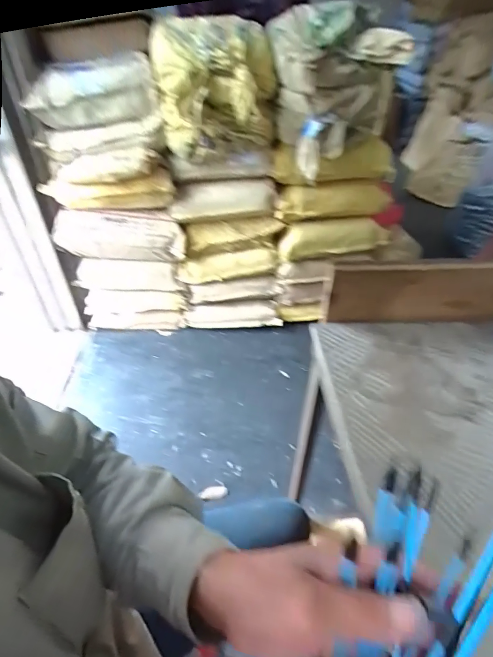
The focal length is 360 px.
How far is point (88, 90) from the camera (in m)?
1.069
